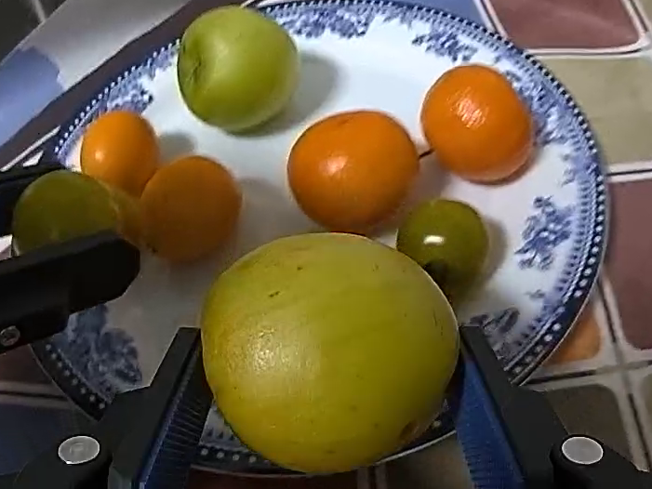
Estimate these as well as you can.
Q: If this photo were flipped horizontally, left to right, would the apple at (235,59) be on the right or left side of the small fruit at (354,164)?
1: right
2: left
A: 1
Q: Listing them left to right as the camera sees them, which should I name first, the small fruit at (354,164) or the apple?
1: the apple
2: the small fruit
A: 1
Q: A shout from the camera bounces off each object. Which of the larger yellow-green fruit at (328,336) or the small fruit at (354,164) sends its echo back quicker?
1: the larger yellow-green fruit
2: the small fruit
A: 1
